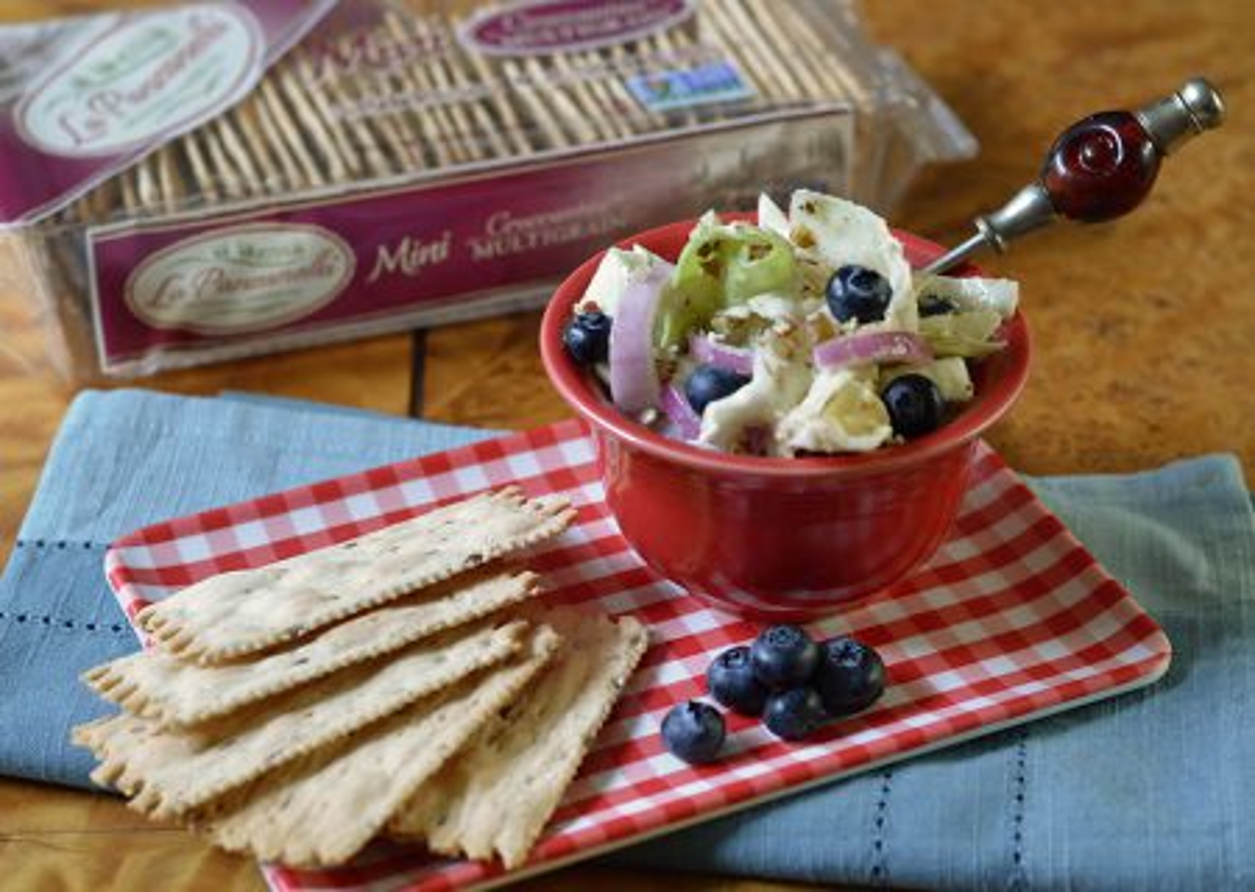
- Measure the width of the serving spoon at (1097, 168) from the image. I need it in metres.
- Close to 0.023 m.
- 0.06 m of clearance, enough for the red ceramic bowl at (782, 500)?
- nope
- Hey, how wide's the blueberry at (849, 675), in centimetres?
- Around 1.7 cm, I'd say.
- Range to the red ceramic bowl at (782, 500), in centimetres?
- About 63.8 cm from the camera.
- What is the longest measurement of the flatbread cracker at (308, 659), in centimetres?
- Looks like 9.6 cm.
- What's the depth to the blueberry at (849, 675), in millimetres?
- About 640 mm from the camera.
